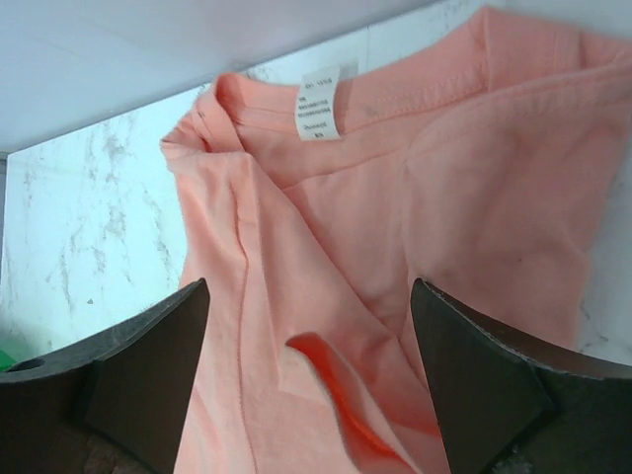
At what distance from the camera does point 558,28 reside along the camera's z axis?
0.445ft

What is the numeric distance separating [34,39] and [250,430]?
0.831 ft

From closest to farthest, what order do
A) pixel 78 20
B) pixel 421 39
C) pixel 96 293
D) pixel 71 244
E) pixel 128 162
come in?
pixel 421 39 < pixel 78 20 < pixel 128 162 < pixel 96 293 < pixel 71 244

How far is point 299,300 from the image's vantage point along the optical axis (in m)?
0.17

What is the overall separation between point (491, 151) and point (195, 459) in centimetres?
23.4

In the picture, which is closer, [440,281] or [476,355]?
[476,355]

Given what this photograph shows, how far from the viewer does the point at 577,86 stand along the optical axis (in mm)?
115

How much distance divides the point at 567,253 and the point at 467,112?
0.06m

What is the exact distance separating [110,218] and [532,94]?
0.34m

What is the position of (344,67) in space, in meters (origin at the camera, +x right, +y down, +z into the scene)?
(0.015, -0.087, 0.196)

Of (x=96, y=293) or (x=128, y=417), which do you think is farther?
(x=96, y=293)

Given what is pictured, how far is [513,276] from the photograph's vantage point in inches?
5.07

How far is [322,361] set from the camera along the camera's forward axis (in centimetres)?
15.0

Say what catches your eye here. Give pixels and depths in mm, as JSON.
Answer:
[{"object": "neck label", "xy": [319, 104], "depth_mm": 196}]

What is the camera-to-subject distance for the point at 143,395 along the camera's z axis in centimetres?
9.3

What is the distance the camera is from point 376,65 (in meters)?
0.18

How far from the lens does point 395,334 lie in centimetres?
15.8

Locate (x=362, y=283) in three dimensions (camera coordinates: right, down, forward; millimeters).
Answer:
(21, 20, 170)
